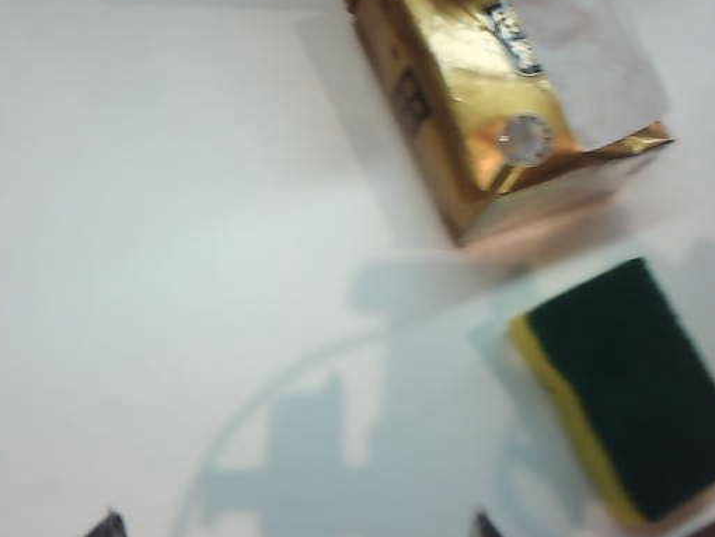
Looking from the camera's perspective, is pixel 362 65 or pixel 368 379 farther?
pixel 362 65

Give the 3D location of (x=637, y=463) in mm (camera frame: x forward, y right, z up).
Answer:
(273, 120, -84)

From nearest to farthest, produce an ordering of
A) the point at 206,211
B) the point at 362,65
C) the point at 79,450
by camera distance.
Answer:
the point at 79,450 → the point at 206,211 → the point at 362,65

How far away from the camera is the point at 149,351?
0.290 m

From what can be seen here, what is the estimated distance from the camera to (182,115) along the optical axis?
0.324 meters

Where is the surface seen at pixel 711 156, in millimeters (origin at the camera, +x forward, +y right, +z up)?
(360, 198, 63)

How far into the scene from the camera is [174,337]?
293 mm

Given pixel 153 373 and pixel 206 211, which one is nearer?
pixel 153 373

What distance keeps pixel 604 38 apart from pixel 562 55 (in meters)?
0.027

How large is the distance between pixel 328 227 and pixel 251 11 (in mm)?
128

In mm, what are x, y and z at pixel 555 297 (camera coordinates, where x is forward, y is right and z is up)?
(293, 91, -14)

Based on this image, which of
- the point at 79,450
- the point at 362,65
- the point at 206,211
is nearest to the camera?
the point at 79,450

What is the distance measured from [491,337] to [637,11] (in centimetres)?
22.2

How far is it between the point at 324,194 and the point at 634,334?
16.2 centimetres

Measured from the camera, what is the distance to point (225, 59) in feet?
1.102

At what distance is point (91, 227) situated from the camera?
0.991 ft

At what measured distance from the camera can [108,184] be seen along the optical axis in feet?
1.014

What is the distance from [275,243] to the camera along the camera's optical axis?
0.312 meters

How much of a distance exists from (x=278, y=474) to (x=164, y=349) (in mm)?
77

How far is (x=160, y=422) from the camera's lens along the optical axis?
11.10 inches

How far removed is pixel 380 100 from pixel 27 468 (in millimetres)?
243

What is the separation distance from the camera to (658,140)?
0.978ft
